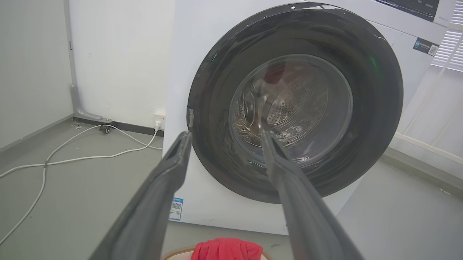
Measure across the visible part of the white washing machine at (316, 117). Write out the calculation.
Real span ~ 54.2 cm
Endpoints: (166, 117), (399, 117)
Apparent span = 399 - 166 = 233 px
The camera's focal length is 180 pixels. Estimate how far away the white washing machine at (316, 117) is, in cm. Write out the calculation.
Distance = focal length * real span / apparent span = 180 * 54.2 / 233 = 41.9 cm
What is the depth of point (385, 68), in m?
0.347
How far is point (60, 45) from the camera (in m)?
0.860
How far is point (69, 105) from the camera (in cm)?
101.2
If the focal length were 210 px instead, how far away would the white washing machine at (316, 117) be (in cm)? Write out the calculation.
Distance = focal length * real span / apparent span = 210 * 54.2 / 233 = 48.8 cm
